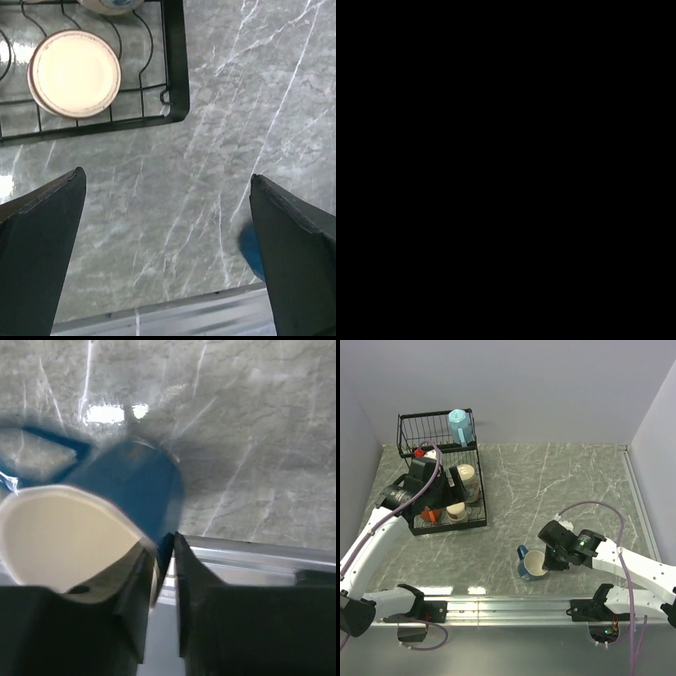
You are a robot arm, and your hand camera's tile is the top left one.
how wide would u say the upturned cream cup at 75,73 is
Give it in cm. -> about 6.8 centimeters
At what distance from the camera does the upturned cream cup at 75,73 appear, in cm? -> about 23.9 centimeters
